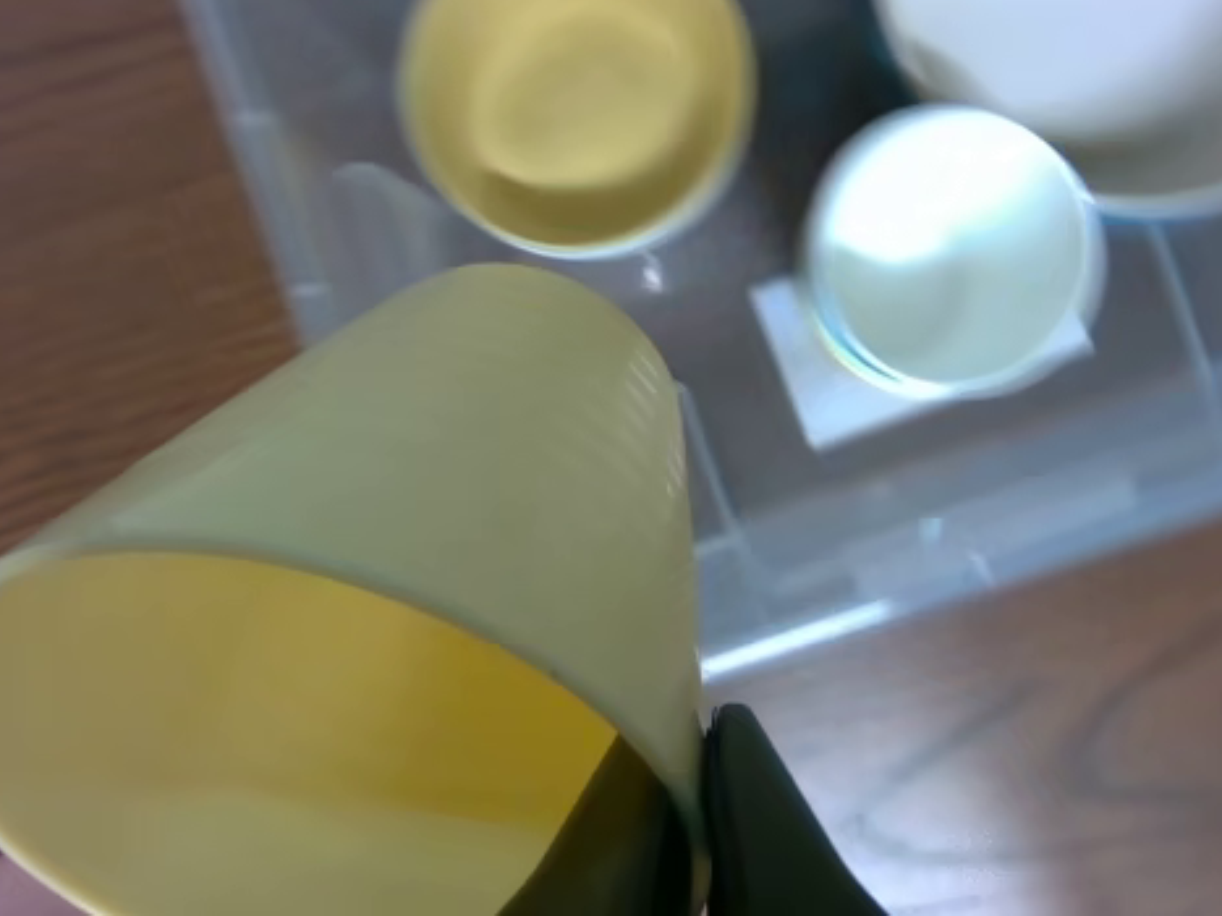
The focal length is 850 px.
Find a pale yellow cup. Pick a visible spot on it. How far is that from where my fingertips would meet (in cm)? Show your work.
Where the fingertips would meet: pixel (664, 747), depth ≈ 9.5 cm
Pale yellow cup: pixel (576, 74), depth ≈ 33.5 cm
Forward = object depth - fingertip depth = 33.5 - 9.5 = 24.0 cm
Right of the fingertips ≈ -3.7 cm
Down from the fingertips ≈ -18.1 cm
Total distance = sqrt(forward^2 + right^2 + down^2) = sqrt(24.0^2 + (-3.7)^2 + (-18.1)^2) = 30.3 cm
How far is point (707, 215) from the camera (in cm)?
36.1
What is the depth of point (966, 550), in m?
0.360
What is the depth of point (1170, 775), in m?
0.359
